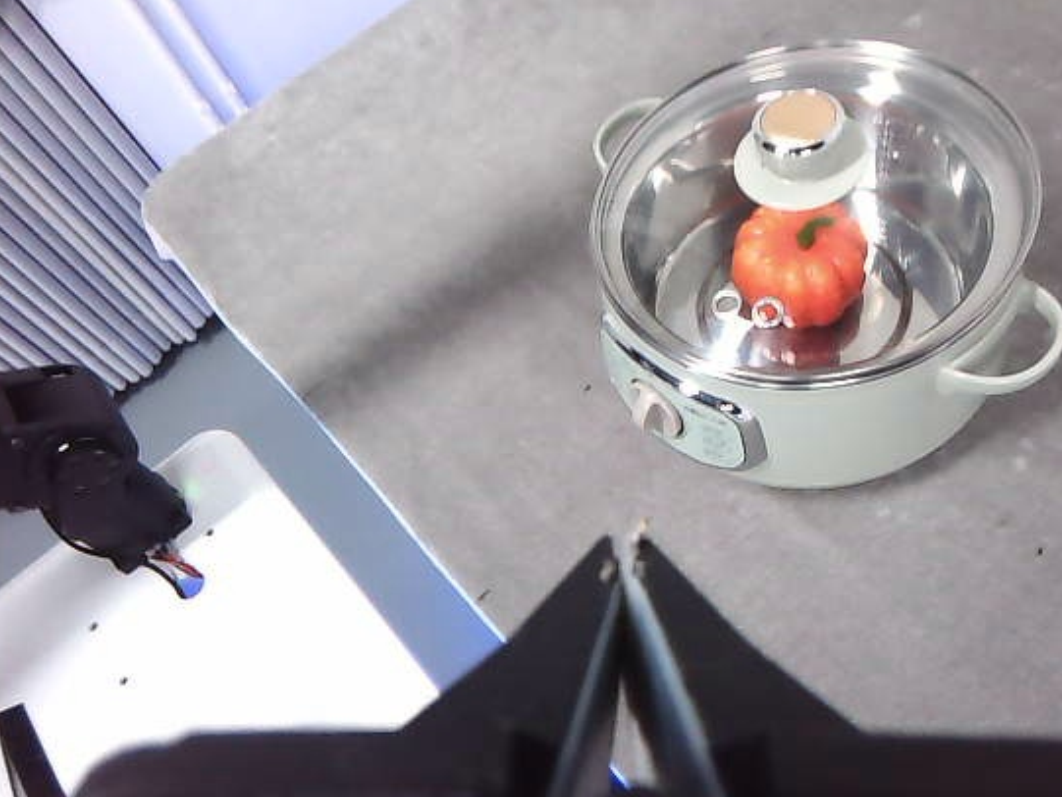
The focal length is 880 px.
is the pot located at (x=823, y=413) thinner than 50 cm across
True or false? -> true
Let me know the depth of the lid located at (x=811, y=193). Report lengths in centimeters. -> Its depth is about 45.2 cm.
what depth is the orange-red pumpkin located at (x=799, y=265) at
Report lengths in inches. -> It's about 20.0 in away.
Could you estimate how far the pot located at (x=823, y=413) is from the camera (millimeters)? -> About 448 mm.
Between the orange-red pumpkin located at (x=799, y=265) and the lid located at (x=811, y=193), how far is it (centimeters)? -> Around 6.5 cm, point to point.
